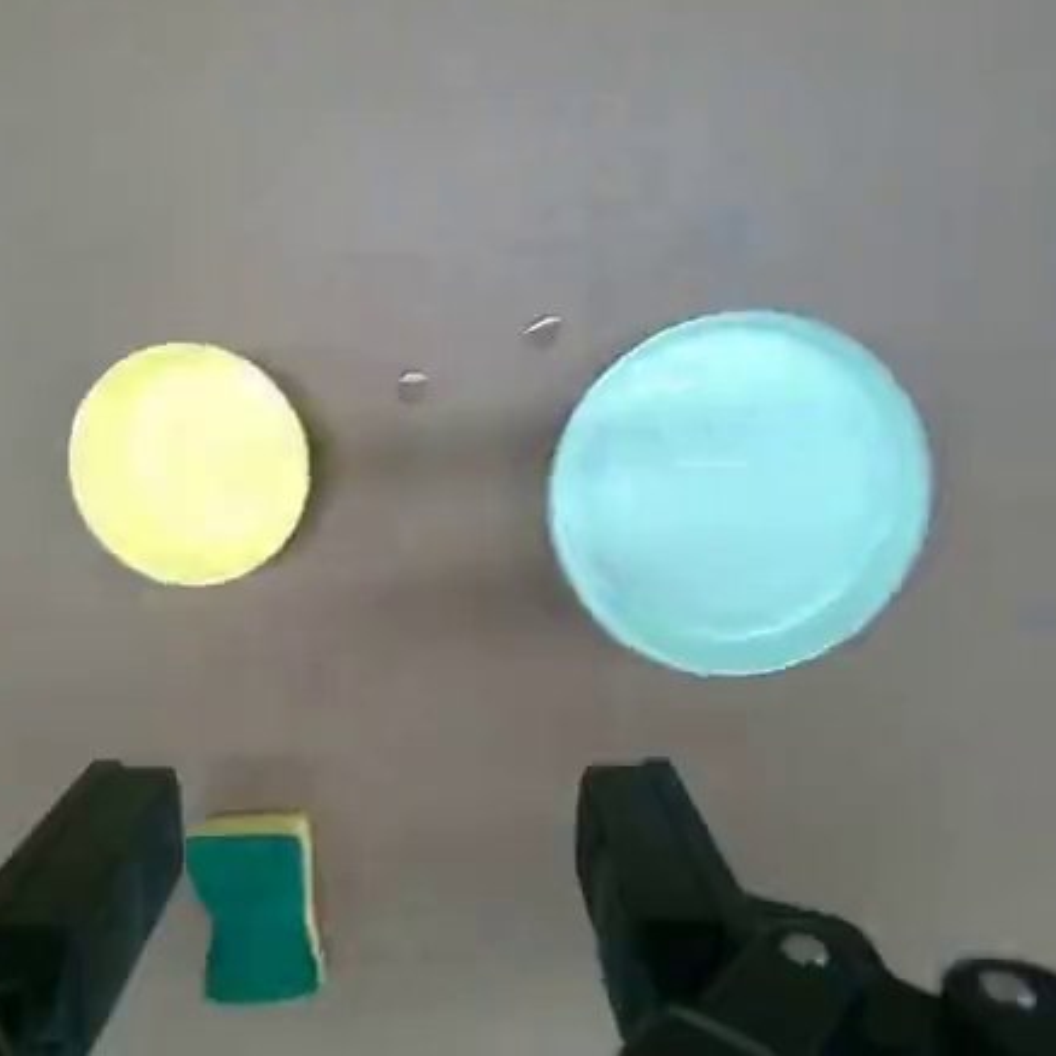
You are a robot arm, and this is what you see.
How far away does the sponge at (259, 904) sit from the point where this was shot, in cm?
51.6 cm.

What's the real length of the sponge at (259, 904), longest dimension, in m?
0.109 m.

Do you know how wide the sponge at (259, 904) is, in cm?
6.1 cm.

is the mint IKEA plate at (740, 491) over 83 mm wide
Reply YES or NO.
YES.

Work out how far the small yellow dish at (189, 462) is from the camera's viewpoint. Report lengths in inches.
19.4 in.

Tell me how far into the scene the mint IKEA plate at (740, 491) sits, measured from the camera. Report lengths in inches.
18.8 in.

